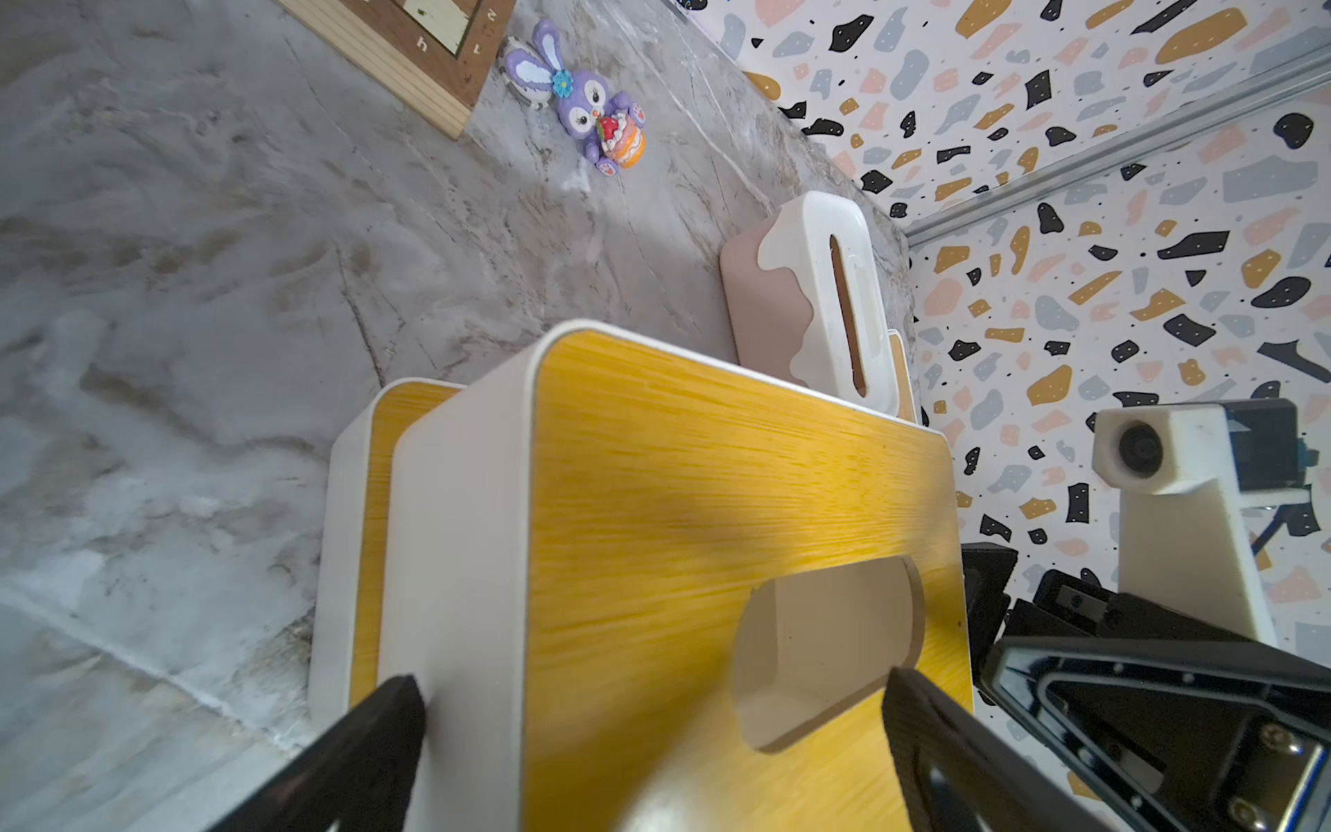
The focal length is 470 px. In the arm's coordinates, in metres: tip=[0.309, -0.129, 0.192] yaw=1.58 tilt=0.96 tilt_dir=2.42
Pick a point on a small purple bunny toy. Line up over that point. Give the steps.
Small purple bunny toy: at (603, 119)
Spot straight below the gripper: (658, 697)
Gap right in the picture ≈ 0.085 m, ignoring height (the point only appears left of the landing spot because of the viewpoint)
Gap up in the picture ≈ 0.274 m
Picture right, in the arm's axes = (cos(yaw), sin(yaw)) = (cos(1.58), sin(1.58)) = (-0.009, 1.000)
Picture up, in the arm's axes = (-sin(yaw), cos(yaw)) = (-1.000, -0.009)
Move = gap right * picture right + gap up * picture up = 0.085 * (-0.009, 1.000) + 0.274 * (-1.000, -0.009) = (-0.275, 0.083) m
Target = tip + move = (0.309, -0.129) + (-0.275, 0.083) = (0.034, -0.046) m
Length of the move = sqrt((-0.275)^2 + 0.083^2) = 0.287 m
Lined up before moving (within 0.02 m)? 0.287 >= 0.02, so no
